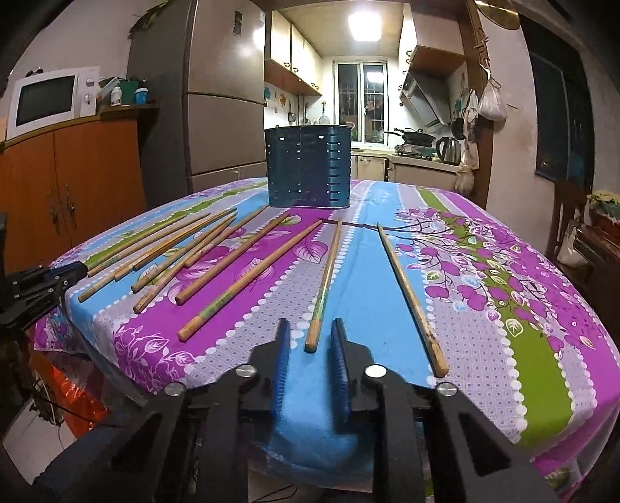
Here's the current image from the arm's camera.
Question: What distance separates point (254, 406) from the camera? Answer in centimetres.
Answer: It's about 6.4 cm away.

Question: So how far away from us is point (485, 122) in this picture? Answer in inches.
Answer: Looks like 35.1 in.

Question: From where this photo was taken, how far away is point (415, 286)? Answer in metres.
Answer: Its depth is about 0.173 m.

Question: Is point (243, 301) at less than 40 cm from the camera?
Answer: Yes.

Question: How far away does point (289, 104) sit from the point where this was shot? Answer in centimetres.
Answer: 270.4 cm, roughly.

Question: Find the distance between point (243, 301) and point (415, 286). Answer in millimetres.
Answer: About 130 mm, straight-line.

